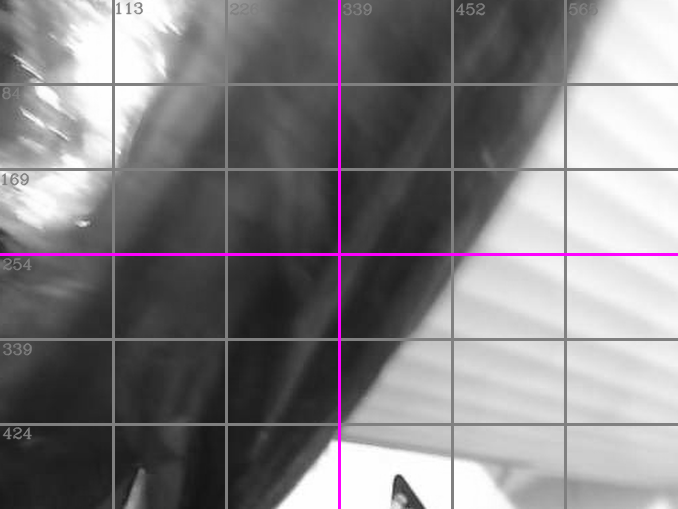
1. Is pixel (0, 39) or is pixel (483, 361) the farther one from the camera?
pixel (0, 39)
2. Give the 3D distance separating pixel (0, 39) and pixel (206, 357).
3092mm
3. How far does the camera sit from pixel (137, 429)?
92mm
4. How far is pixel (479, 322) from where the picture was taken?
110mm
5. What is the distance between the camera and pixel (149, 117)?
73mm
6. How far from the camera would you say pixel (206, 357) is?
87mm
